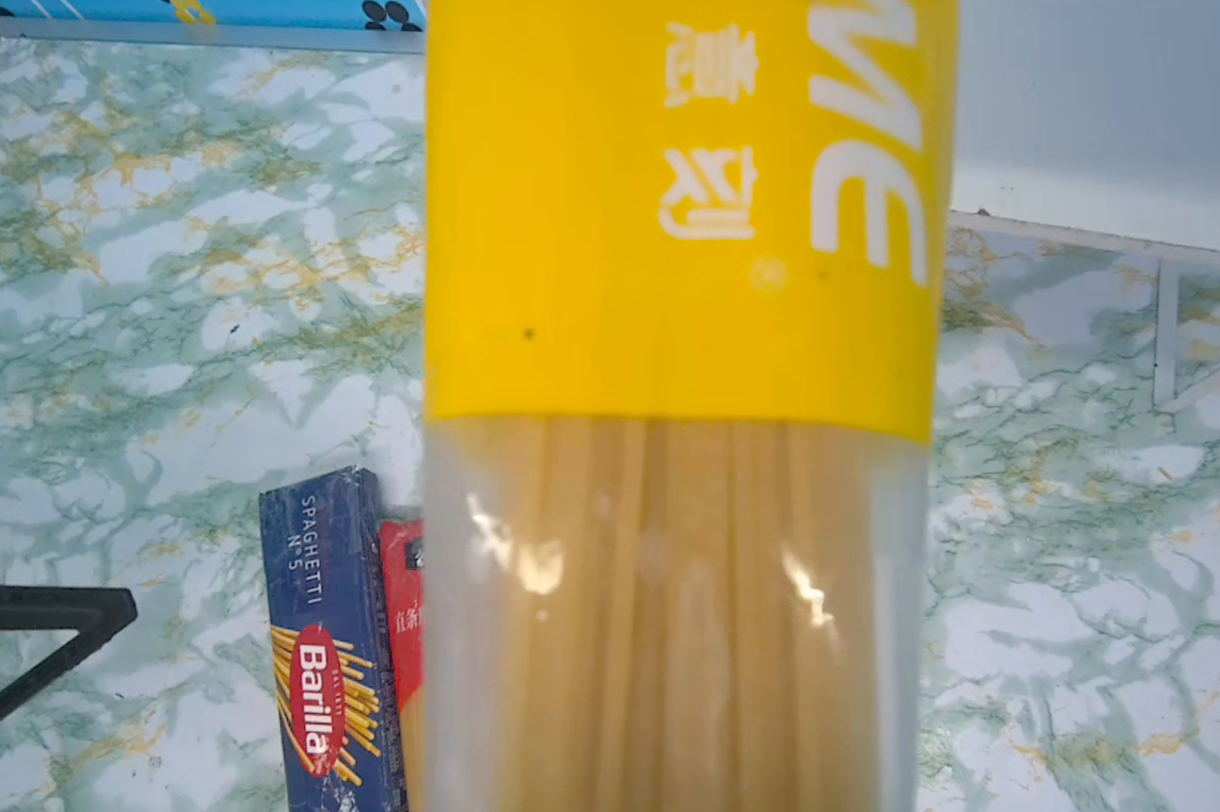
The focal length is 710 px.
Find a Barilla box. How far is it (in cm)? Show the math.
Location: (330, 624)
Edges: (279, 720), (398, 709)
Size in the image = sqrt((398 - 279)**2 + (720 - 709)**2) = 120 px
True size ~ 7.1 cm
Distance from the camera = focal length * true size / size in the image = 710 * 7.1 / 120 = 42.0 cm
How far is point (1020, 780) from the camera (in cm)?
42.1
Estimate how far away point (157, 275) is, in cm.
57.6
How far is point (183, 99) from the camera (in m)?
0.622
